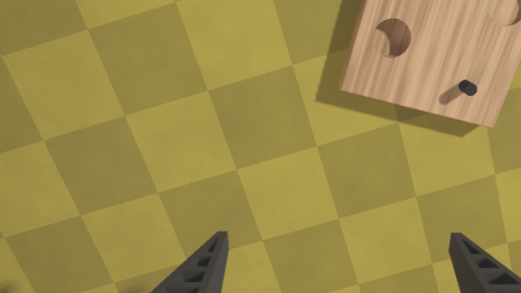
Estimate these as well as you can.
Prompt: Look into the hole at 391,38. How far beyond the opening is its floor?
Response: ~1.0 cm.

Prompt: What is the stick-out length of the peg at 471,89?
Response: ~1.2 cm.

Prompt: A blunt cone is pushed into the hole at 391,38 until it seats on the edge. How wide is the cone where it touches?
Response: ~2.2 cm.

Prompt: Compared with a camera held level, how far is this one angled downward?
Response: ~72 degrees.

